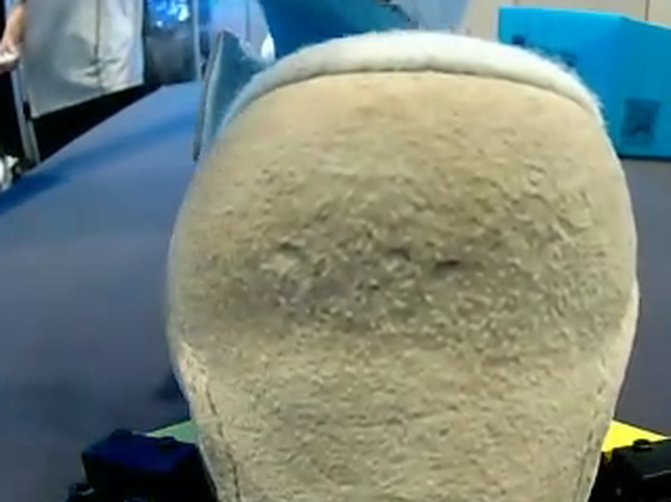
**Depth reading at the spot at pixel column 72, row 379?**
Approximately 6.5 in.

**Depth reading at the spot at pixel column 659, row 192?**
Approximately 11.4 in.

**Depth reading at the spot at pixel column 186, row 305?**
Approximately 2.5 in.

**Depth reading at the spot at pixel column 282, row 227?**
Approximately 2.2 in.

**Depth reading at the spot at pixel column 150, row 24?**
Approximately 73.4 in.

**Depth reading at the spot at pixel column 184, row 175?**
Approximately 14.4 in.

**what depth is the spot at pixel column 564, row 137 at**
I'd say 2.0 in.

